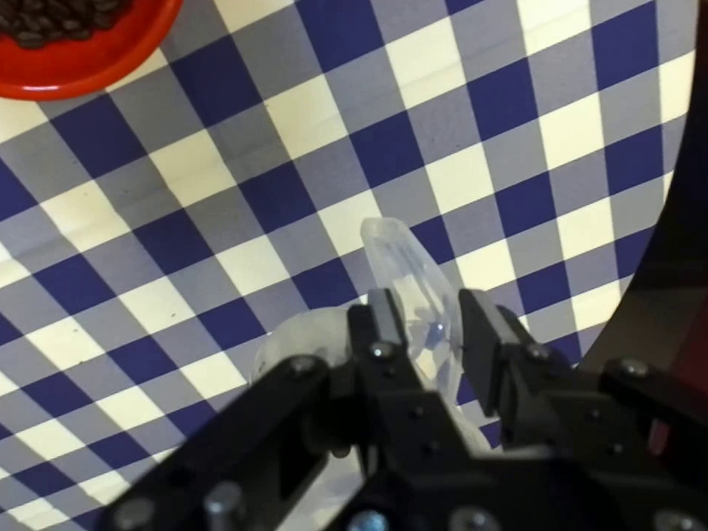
Is pixel (355, 265) less than 100 centimetres out from the lens?
yes

dist pixel (480, 164) to pixel (355, 173)? Roughly is fine.
approximately 9 centimetres

please estimate depth for pixel (510, 440)
Roughly is fine.
approximately 13 centimetres

Judging by depth only, is pixel (1, 49) nearer to the viewer than pixel (480, 164)?
yes

Need depth of pixel (366, 510) from the camera. Roughly is fine.
approximately 9 centimetres

